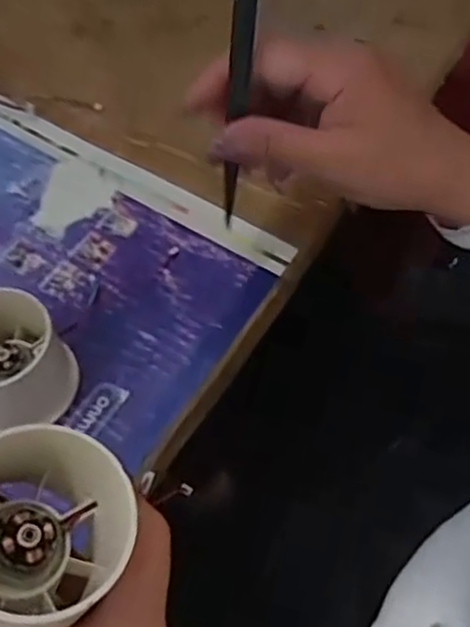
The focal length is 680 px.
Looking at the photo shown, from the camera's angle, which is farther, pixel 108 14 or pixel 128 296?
pixel 108 14

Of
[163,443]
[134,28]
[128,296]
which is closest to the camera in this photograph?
[163,443]

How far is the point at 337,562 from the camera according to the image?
15.53 inches

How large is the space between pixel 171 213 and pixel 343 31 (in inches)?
8.05

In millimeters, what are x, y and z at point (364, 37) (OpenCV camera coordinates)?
(94, -201, 477)

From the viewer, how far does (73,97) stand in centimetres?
44.4

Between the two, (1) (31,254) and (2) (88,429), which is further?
(1) (31,254)

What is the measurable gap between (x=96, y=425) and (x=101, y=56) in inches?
10.33

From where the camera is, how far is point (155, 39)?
18.69 inches

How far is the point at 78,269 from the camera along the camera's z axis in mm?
379

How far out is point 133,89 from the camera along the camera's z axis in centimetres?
44.6

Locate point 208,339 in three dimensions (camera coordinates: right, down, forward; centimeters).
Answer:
(-1.4, 1.3, 35.8)

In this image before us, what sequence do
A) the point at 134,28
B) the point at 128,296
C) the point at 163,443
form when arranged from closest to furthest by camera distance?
the point at 163,443 < the point at 128,296 < the point at 134,28

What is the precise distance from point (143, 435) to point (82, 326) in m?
0.069

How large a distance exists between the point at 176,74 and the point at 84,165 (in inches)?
3.77

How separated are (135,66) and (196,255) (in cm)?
16.1

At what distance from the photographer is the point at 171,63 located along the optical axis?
18.00 inches

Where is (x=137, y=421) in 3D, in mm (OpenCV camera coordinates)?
(-47, 52, 337)

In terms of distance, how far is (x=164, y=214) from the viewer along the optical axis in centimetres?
39.8

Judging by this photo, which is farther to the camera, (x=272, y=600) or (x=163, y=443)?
(x=272, y=600)

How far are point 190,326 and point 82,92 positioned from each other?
191 millimetres

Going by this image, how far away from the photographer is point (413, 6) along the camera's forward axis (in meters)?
0.494

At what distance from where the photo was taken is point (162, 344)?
356mm
